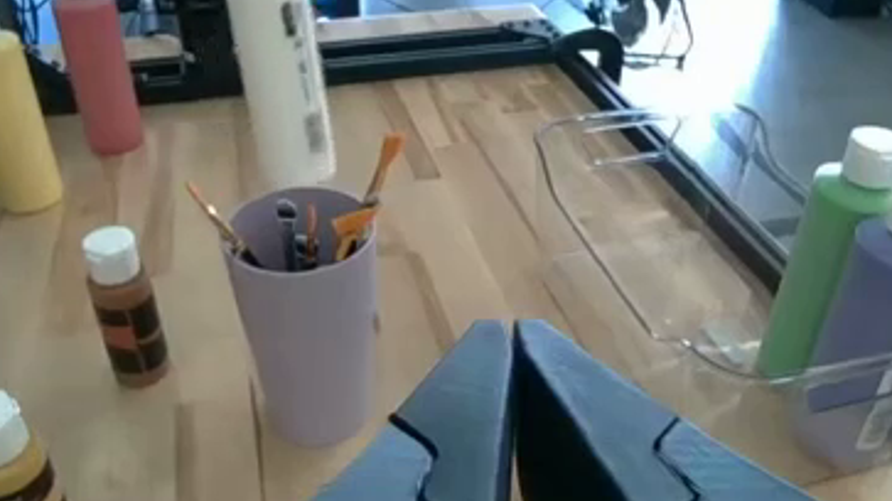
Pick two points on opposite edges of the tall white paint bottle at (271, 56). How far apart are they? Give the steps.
Real size ≈ 4.8 cm
Opposite edges: (238, 62), (318, 49)
Apparent size = √((318 − 238)² + (62 − 49)²) = 81 px
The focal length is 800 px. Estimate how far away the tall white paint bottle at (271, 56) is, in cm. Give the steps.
Depth = focal length × real size ÷ apparent size = 800 × 4.8 ÷ 81 = 47.4 cm
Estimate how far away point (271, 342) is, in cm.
38.8
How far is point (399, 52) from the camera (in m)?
0.87
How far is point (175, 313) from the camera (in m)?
0.53
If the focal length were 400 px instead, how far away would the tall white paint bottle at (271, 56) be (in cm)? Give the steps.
Depth = focal length × real size ÷ apparent size = 400 × 4.8 ÷ 81 = 23.7 cm
